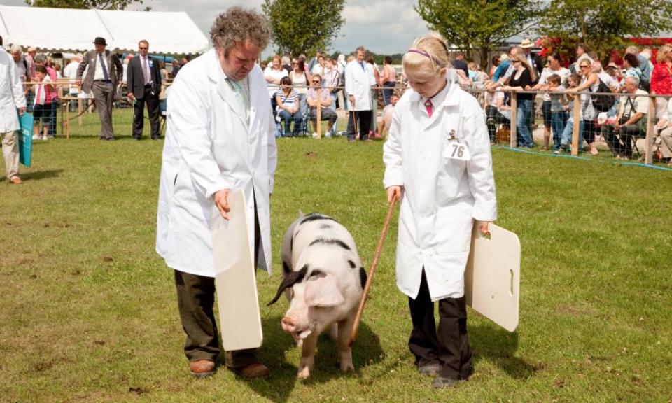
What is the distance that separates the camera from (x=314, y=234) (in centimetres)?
515

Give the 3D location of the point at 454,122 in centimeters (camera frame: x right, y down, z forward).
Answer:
(69, -46, 448)

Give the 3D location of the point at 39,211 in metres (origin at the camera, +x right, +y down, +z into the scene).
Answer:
(-3.89, 0.13, 10.11)

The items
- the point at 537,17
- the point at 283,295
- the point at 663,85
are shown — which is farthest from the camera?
the point at 537,17

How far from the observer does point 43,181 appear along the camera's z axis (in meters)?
12.4

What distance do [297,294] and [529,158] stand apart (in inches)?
407

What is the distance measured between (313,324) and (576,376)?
5.69ft

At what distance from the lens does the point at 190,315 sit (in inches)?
190

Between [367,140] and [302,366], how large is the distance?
13.1 m

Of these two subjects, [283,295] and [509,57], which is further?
[509,57]

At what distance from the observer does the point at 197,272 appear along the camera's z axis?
4.62 metres

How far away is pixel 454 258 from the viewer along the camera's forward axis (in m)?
4.58

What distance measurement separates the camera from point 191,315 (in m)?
4.81

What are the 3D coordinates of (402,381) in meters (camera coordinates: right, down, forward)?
(0.42, 1.13, 4.84)

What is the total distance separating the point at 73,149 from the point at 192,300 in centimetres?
1269

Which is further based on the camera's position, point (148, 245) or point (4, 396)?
point (148, 245)

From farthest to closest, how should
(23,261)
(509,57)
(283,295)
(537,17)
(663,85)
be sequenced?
(537,17) → (509,57) → (663,85) → (23,261) → (283,295)

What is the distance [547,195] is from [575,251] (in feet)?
9.70

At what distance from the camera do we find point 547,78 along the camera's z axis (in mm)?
15586

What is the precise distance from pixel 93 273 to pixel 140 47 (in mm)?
11741

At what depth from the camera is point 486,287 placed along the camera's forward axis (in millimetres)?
4590

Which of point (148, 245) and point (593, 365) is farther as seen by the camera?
point (148, 245)

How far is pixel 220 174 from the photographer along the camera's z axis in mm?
4426
